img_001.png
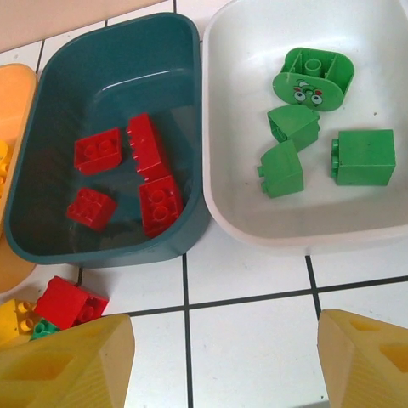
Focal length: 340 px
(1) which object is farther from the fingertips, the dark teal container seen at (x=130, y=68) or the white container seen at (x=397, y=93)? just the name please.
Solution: The dark teal container
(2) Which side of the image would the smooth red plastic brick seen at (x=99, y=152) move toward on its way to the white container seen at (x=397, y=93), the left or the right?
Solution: Right
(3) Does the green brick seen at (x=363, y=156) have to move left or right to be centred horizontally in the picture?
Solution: Left
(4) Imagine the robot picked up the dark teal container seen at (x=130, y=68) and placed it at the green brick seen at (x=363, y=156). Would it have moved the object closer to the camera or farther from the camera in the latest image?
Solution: Closer
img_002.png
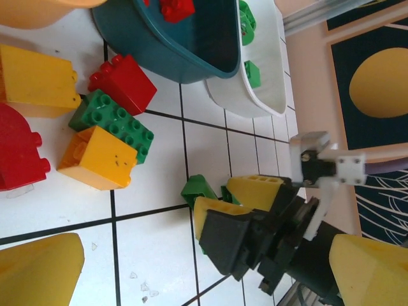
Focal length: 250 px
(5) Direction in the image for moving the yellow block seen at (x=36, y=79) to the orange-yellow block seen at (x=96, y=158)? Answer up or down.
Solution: Down
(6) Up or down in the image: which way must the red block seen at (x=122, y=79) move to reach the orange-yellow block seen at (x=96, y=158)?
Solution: Down
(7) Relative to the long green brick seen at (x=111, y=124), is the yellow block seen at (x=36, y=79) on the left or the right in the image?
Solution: Left
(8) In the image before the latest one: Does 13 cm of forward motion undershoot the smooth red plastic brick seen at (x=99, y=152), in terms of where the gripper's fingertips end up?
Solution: Yes
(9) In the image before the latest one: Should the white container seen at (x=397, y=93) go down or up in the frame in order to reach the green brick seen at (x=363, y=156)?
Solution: Down
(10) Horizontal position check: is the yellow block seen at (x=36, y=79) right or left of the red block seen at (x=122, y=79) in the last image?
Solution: Left
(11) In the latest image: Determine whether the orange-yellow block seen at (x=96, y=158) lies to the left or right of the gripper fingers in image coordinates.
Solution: Left
